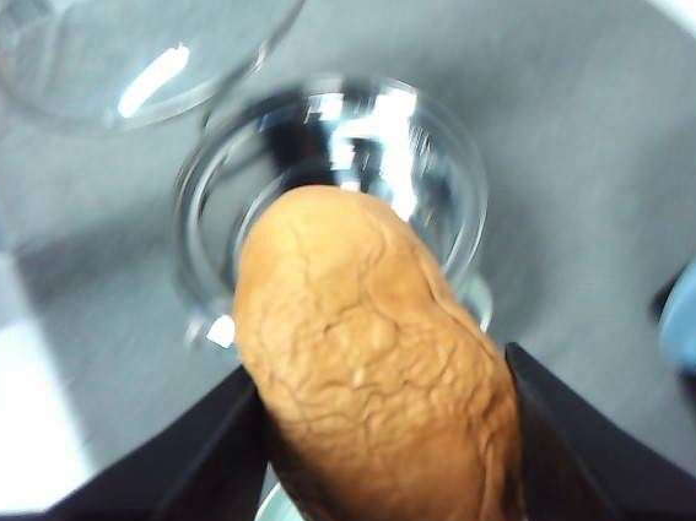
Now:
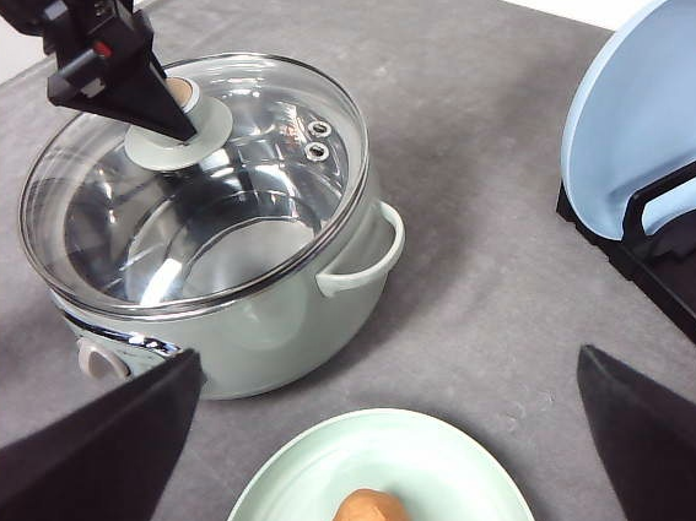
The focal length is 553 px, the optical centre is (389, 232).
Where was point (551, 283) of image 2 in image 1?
[616, 368]
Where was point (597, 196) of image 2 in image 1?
[695, 315]
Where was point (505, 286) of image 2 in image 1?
[570, 354]
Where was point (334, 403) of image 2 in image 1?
hidden
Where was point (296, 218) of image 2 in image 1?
hidden
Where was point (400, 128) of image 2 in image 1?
[528, 139]
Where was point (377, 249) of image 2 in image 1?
hidden
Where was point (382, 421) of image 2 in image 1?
hidden
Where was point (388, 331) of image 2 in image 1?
hidden
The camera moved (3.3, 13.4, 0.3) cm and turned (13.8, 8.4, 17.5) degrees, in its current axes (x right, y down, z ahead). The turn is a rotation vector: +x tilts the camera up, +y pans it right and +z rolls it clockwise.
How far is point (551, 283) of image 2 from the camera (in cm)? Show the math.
Same point in image 1: (616, 368)
Lens distortion: small
Without the rotation = (616, 368) rotated by (-13.8, -8.4, -17.5) degrees = (591, 440)
Shift in y = 440 - 283 = 157 px
Pixels from centre = 440 - 232 = 208 px
Depth = (focal length * move down - pixels from centre * move ahead) / shift = (553 * 13.4 - 208 * 0.3) / 157 = (7410.2 - 62.4) / 157 = 7347.8 / 157 = 46.8 cm
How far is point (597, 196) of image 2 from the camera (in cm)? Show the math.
Same point in image 1: (695, 315)
Lens distortion: small
Without the rotation = (695, 315) rotated by (-13.8, -8.4, -17.5) degrees = (638, 361)
Shift in y = 361 - 196 = 165 px
Pixels from centre = 361 - 232 = 129 px
Depth = (focal length * move down - pixels from centre * move ahead) / shift = (553 * 13.4 - 129 * 0.3) / 165 = (7410.2 - 38.7) / 165 = 7371.5 / 165 = 44.7 cm
